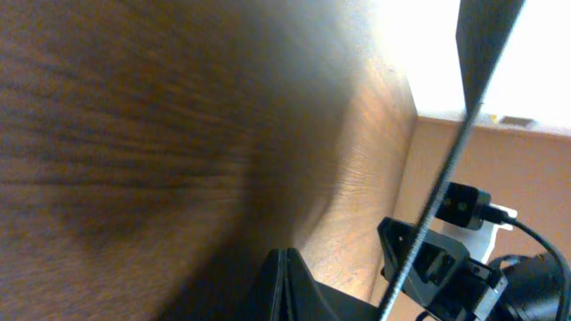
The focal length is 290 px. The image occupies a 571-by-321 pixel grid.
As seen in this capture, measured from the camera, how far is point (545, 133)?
2.399 ft

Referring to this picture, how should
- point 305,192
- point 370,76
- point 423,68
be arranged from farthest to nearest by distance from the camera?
point 423,68, point 370,76, point 305,192

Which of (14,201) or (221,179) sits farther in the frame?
(221,179)

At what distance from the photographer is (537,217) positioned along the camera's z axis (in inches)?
29.12

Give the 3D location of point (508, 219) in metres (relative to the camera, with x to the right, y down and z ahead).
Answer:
(0.214, 0.057, 0.276)

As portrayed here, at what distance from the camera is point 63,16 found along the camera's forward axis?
3.32 inches

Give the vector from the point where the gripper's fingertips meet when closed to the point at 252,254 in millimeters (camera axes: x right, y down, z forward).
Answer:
(-23, 33, 110)

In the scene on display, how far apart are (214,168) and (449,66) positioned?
0.517m

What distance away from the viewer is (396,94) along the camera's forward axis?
20.43 inches

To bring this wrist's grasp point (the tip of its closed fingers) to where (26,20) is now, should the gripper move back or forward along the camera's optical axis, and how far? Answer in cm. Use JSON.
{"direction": "back", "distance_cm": 1.7}

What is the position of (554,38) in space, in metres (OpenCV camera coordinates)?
(0.340, -0.155, 0.363)

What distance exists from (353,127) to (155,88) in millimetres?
264

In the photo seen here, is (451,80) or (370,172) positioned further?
(451,80)

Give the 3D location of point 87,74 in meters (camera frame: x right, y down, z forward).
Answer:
(-0.064, -0.028, 0.093)

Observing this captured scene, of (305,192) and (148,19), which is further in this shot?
(305,192)

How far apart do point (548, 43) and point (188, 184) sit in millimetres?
484

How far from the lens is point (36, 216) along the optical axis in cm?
9.0

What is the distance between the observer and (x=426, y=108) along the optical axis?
0.793 metres

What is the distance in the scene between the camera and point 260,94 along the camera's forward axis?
6.83 inches

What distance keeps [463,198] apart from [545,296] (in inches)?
4.45

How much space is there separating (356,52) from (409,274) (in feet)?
0.724

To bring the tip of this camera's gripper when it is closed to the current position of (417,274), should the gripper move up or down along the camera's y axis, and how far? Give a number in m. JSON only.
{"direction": "down", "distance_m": 0.068}

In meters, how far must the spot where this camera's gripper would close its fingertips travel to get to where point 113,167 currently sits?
0.071

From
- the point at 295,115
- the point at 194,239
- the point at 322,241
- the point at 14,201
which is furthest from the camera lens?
the point at 322,241

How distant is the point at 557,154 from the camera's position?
0.733m

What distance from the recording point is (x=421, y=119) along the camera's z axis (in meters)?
0.887

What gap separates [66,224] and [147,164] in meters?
0.034
